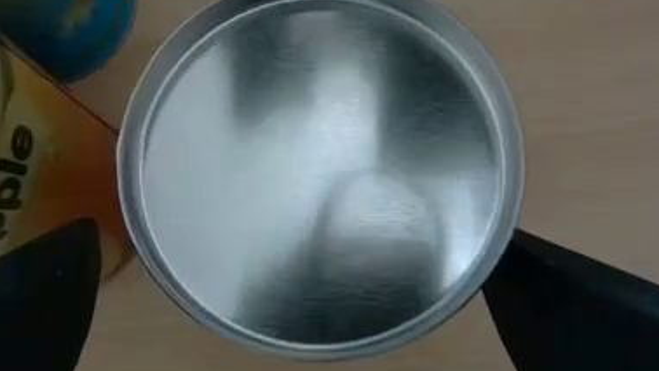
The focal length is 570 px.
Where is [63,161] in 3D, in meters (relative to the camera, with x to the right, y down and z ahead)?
(-0.064, -0.006, 0.128)

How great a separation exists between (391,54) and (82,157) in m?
0.083

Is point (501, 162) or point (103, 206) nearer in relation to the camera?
point (501, 162)

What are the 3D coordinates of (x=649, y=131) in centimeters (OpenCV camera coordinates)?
(10.1, -1.8, 19.5)

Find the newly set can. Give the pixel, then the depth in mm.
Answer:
(321, 164), 98 mm

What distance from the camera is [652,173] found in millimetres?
192

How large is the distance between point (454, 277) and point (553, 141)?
119 mm

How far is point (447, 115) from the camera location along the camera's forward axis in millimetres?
100

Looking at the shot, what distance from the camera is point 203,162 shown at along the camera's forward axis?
98 millimetres

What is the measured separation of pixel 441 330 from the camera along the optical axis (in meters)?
0.183

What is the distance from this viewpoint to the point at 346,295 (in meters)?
0.093

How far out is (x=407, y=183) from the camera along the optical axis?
97 millimetres

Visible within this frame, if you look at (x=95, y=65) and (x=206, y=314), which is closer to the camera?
(x=206, y=314)

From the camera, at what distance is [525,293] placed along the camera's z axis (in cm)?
10.0

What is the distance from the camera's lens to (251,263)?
0.094m

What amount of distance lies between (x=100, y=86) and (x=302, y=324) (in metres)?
0.151

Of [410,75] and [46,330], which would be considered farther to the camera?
[410,75]
